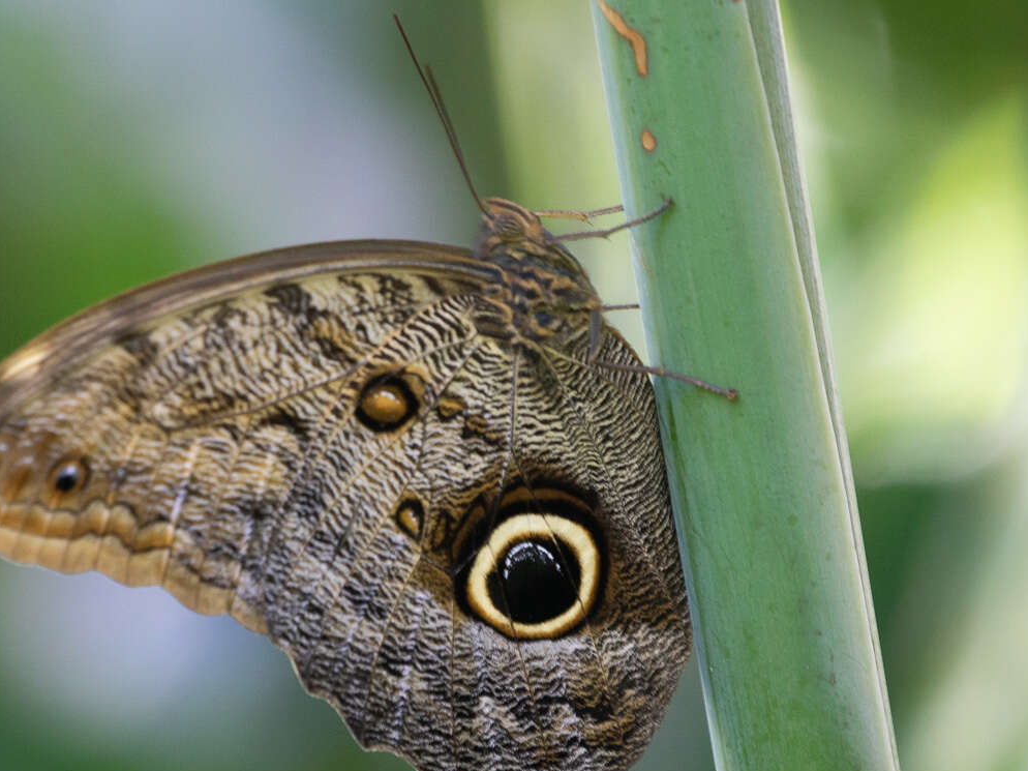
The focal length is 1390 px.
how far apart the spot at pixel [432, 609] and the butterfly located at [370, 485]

The distance is about 1.7 centimetres.

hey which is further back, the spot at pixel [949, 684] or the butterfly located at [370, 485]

The spot at pixel [949, 684], by depth.

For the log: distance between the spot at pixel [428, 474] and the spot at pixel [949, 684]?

The distance is about 8.3 centimetres.

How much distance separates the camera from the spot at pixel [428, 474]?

Depth: 16.6 centimetres.

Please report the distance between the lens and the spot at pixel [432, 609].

It's about 16.6 centimetres away.

